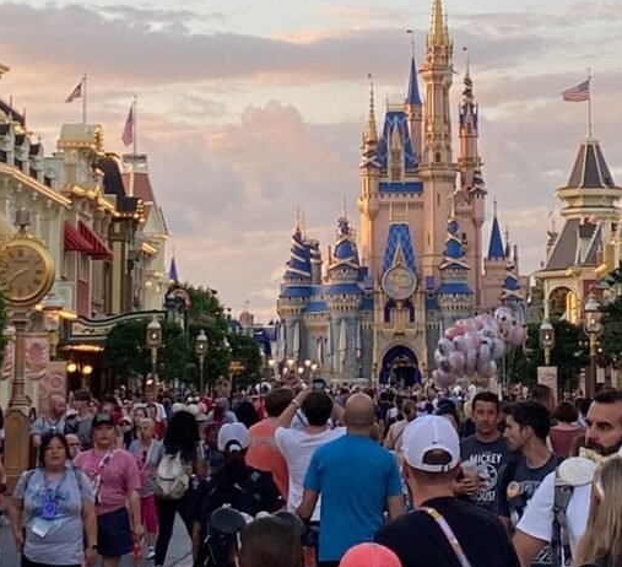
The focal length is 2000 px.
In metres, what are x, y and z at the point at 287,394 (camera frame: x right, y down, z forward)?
(-0.16, 0.77, 13.82)

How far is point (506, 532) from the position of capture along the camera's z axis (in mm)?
7002

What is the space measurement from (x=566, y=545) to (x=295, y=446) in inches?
171

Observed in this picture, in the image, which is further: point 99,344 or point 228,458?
point 99,344

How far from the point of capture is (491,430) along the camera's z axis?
42.7 feet

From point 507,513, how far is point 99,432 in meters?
4.68

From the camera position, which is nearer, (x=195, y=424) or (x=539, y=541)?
(x=539, y=541)

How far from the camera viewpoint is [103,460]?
15.8 meters

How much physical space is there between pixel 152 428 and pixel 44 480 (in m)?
7.56

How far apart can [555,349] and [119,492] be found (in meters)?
64.8

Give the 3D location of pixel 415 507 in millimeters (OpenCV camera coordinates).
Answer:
(378, 811, 7268)

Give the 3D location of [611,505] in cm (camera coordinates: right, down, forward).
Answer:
(82, 60, 543)

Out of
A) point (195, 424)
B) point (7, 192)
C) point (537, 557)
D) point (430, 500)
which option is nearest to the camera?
point (430, 500)

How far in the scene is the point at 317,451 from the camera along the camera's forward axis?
10391 mm

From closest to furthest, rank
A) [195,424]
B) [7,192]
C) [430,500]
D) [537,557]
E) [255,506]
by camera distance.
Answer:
1. [430,500]
2. [537,557]
3. [255,506]
4. [195,424]
5. [7,192]

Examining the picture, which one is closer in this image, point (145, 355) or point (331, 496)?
point (331, 496)

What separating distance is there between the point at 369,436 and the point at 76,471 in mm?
3819

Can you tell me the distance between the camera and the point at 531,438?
33.8ft

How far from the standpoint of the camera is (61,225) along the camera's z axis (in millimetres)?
73567

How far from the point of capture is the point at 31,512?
13.6 meters

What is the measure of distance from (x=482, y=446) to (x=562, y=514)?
4799 millimetres

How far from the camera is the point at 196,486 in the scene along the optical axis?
18.4 metres

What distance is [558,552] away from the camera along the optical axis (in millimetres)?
8440
